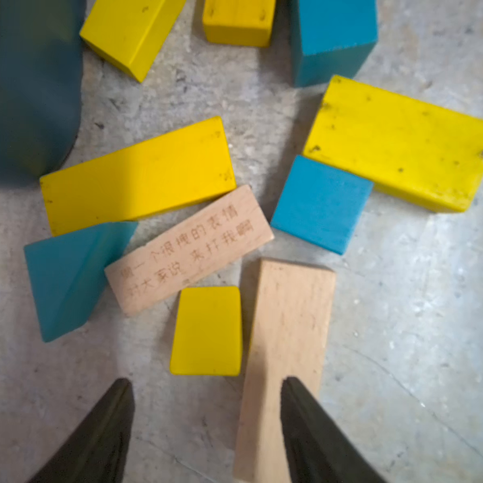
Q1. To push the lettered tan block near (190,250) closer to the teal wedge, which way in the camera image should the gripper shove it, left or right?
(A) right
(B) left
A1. B

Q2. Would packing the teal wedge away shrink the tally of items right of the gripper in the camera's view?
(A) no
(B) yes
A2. A

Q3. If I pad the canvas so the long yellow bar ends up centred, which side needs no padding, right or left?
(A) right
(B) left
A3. A

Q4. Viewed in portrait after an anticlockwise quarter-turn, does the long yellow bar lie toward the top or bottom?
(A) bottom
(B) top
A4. A

